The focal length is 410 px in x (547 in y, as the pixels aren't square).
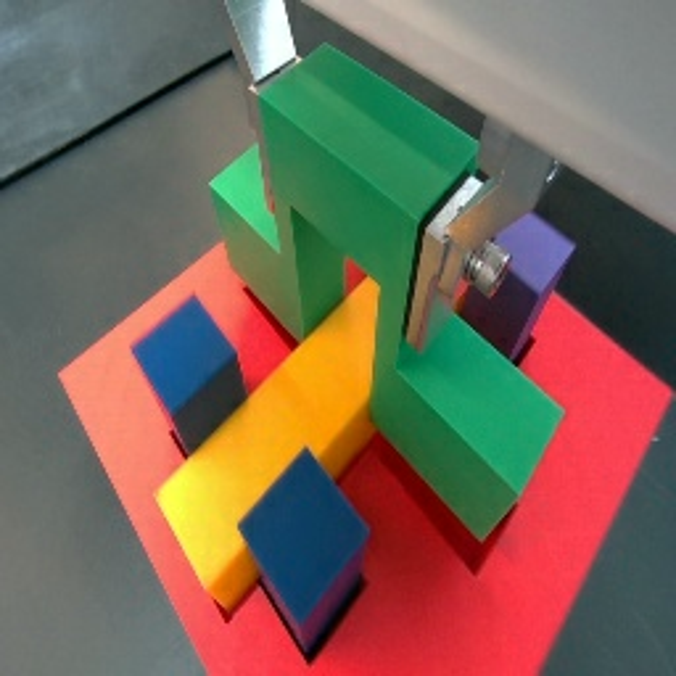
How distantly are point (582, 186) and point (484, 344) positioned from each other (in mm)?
162

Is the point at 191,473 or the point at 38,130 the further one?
the point at 38,130

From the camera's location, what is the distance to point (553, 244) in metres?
0.181

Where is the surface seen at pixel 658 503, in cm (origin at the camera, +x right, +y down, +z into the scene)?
(19.4, 7.3, 24.2)

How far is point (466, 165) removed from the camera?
4.42 inches

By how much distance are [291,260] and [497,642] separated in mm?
142

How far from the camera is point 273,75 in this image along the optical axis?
0.454 ft

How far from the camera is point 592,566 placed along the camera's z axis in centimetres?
22.6

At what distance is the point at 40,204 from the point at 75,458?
0.191 metres

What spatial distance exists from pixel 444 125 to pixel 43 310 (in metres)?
0.302

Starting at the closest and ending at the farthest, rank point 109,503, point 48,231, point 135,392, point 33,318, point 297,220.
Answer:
point 297,220 < point 135,392 < point 109,503 < point 33,318 < point 48,231

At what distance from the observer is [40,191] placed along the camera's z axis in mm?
352

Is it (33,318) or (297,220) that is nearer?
(297,220)

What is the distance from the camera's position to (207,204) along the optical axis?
1.134ft

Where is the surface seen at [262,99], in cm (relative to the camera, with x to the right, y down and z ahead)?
(-2.1, -5.7, 12.9)

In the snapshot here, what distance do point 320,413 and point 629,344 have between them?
0.774 feet

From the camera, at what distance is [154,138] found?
1.258 ft

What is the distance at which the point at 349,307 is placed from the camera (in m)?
0.201

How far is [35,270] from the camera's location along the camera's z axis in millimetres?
313

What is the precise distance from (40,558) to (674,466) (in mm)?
374

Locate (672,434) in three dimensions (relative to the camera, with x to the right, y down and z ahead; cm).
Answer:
(21.7, 4.6, 26.0)

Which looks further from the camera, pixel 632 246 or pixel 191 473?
pixel 632 246

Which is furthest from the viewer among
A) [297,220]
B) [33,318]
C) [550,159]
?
[33,318]
